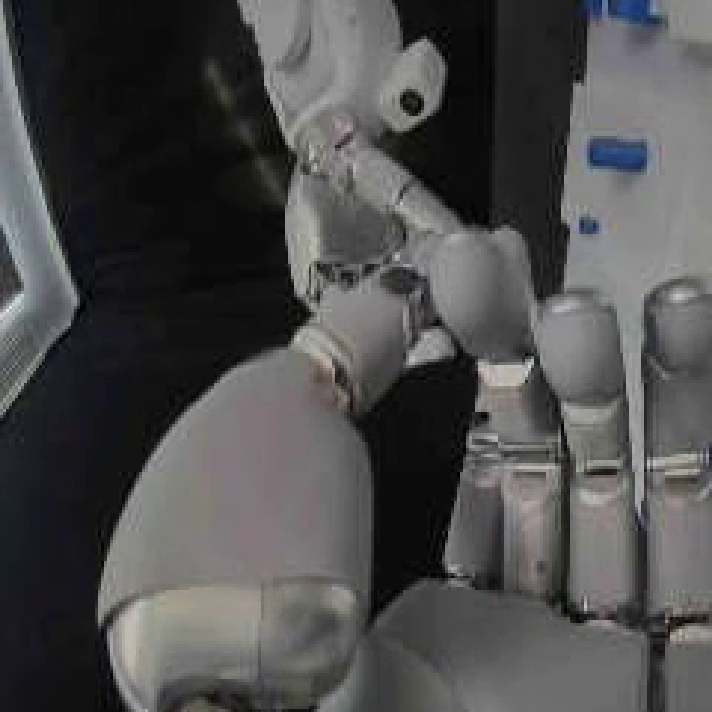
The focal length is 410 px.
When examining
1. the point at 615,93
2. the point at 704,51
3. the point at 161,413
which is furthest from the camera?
the point at 161,413

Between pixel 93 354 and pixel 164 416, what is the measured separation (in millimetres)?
545

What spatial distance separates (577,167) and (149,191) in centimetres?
151.2

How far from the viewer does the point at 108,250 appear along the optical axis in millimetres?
1609

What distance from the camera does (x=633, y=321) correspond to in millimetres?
239

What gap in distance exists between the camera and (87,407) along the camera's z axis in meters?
1.203

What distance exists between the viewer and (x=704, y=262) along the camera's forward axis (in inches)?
6.34

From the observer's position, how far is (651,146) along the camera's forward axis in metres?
0.190

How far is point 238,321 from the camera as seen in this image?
1491 millimetres

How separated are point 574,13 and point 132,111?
1.354 metres

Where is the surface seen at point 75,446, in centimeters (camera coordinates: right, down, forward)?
(-85.5, 21.3, 107.6)

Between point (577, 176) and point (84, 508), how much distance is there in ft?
3.832

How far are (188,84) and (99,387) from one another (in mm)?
836

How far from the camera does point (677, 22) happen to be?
0.135 metres

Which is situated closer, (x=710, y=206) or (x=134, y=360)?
(x=710, y=206)

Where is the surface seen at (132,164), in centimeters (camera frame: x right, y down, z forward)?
(-82.8, -53.9, 131.1)

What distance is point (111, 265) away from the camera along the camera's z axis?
1.669 meters

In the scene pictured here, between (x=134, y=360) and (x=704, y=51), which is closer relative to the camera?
(x=704, y=51)

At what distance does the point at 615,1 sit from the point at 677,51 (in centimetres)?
4.4

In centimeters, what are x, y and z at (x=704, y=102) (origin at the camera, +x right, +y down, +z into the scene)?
(17.7, -10.9, 14.2)

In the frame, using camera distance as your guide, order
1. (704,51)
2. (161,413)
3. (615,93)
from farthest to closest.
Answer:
(161,413) > (615,93) > (704,51)

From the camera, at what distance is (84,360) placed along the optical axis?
4.588 feet
